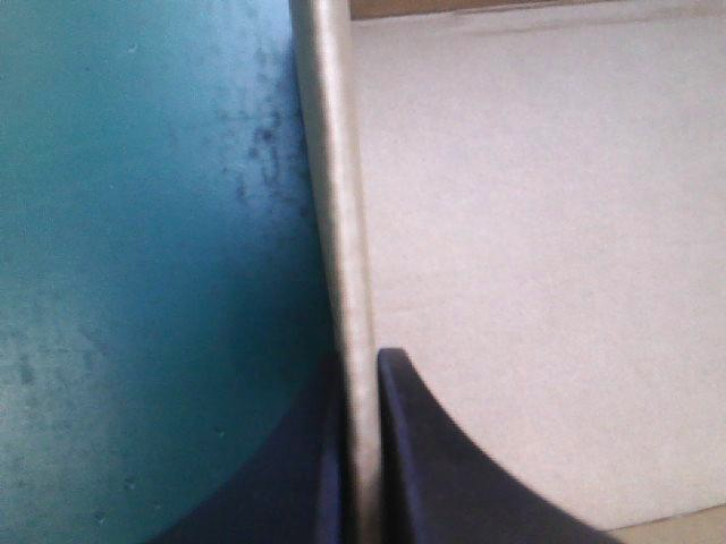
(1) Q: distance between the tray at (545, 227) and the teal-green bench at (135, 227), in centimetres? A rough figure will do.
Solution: 12 cm
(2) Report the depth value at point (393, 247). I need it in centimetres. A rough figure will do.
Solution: 16 cm
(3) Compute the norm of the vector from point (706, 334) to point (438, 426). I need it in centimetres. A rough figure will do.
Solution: 14 cm
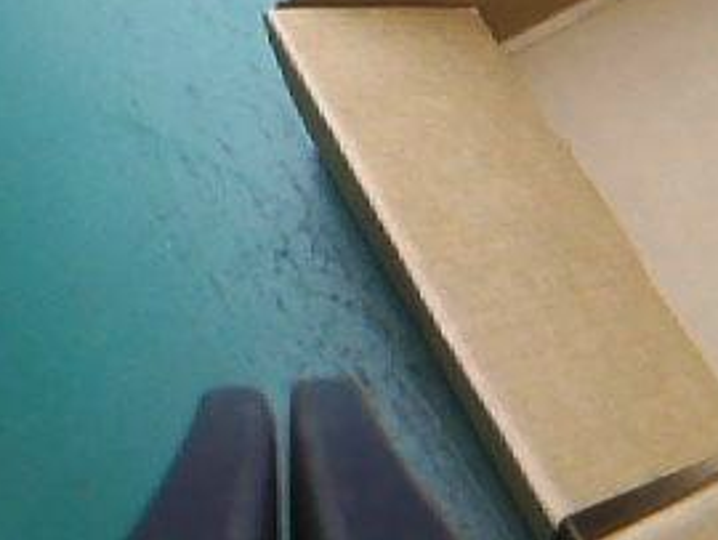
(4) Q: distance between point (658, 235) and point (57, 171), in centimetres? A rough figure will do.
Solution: 22 cm
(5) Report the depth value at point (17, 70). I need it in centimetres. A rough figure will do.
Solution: 50 cm
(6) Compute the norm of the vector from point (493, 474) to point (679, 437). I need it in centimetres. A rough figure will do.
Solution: 8 cm
